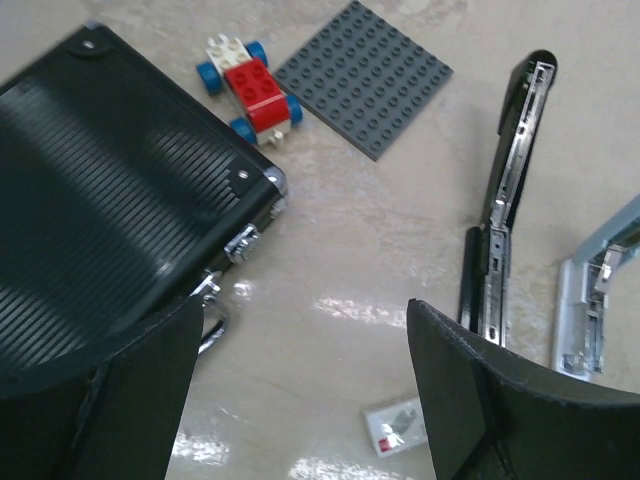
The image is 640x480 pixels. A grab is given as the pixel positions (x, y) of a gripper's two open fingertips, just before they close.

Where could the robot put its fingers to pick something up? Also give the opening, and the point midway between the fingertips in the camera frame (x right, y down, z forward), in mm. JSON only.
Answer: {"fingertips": [[469, 202], [520, 213]], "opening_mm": 47, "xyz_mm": [146, -30, 335]}

